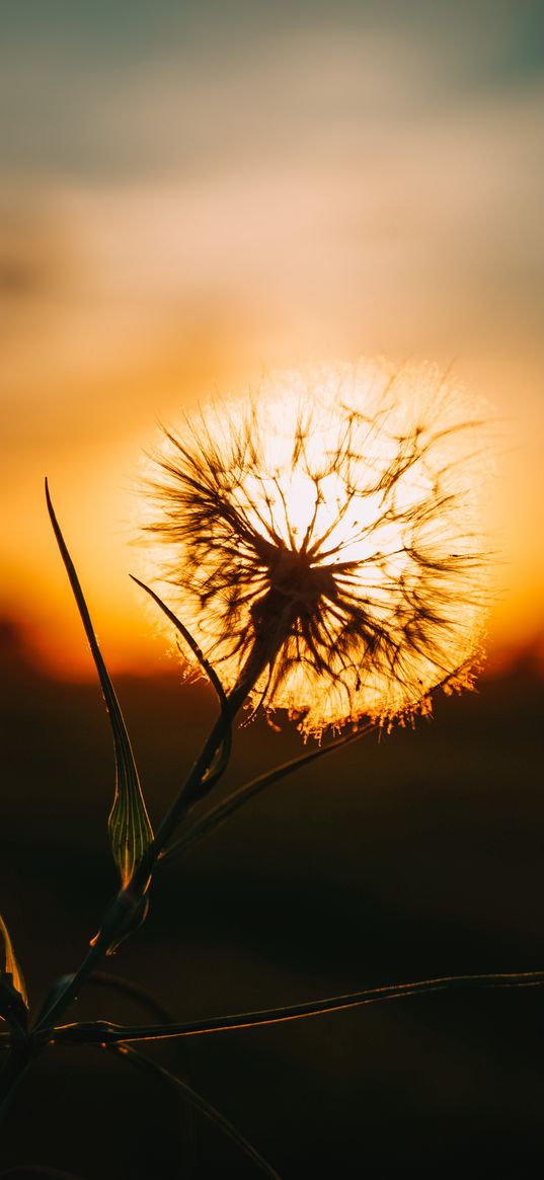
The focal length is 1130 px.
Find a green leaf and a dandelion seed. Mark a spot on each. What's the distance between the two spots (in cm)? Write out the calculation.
Green leaf: at (127, 774), depth ≈ 20.0 cm
Dandelion seed: at (331, 539), depth ≈ 24.5 cm
Gap in the image plane ≈ 5.8 cm
Depth gap = 24.5 − 20.0 = 4.5 cm
Total distance = √(gap in the image plane² + depth gap²) = √(5.8² + 4.5²) = 7.3 cm
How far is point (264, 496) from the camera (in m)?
0.247
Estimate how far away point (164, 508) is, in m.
0.261
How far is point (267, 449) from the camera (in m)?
0.243
